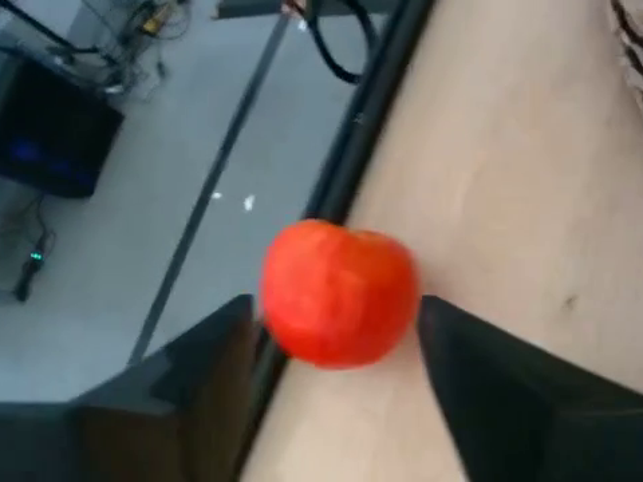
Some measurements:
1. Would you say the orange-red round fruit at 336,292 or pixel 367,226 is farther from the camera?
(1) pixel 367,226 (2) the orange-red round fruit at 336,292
(1)
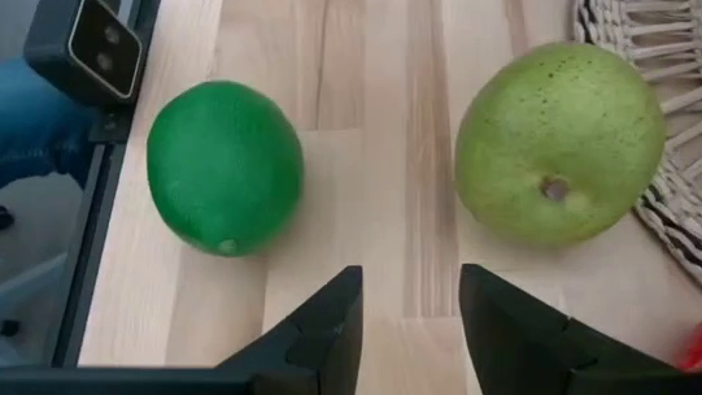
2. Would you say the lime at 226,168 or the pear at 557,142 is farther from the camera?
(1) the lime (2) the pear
(1)
